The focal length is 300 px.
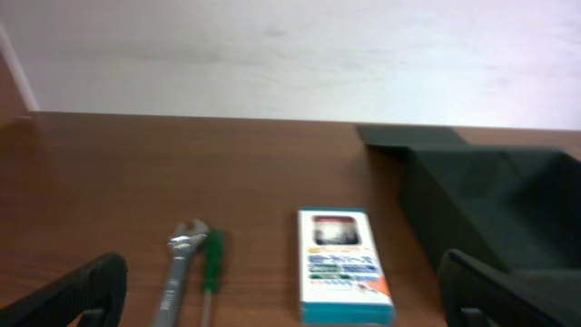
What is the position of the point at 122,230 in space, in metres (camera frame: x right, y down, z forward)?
(-0.194, 0.076, 0.335)

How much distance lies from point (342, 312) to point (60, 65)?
0.670 metres

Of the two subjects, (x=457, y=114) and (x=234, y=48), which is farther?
(x=457, y=114)

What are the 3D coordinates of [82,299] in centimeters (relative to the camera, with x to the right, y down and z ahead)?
(-4.9, 3.1, 6.8)

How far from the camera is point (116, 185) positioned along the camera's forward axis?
408 millimetres

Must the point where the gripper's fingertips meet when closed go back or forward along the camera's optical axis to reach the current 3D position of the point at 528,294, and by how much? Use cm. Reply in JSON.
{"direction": "back", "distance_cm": 3.4}

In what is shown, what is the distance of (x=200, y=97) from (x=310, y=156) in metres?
0.272

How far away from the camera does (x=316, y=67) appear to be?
56.5cm

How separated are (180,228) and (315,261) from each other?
16.3 centimetres

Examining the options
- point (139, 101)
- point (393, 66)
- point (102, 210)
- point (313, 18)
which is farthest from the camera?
point (139, 101)

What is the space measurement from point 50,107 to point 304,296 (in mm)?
678

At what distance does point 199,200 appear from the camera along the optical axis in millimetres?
385

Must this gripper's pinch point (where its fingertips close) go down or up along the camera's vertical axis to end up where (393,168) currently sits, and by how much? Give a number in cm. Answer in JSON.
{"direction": "up", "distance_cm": 2.7}

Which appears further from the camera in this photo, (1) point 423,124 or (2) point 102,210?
(1) point 423,124

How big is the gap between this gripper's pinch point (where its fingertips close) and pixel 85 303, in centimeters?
5.4

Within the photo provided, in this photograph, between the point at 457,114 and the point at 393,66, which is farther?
the point at 457,114

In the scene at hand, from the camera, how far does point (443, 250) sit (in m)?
0.286

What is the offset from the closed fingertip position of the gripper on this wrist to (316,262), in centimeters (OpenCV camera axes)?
(2.4, 6.0, 18.4)

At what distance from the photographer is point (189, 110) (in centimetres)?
61.4

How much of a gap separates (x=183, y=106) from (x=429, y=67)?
0.495 metres

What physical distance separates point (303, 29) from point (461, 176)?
1.174 ft

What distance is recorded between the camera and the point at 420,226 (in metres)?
0.331

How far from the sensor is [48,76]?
0.582 metres

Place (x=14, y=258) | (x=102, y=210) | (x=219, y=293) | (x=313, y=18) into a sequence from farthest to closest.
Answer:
(x=313, y=18)
(x=102, y=210)
(x=14, y=258)
(x=219, y=293)

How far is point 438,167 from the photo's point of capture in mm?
372

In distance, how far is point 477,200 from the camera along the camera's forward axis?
0.397m

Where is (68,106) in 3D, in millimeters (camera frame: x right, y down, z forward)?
(-470, -121, 614)
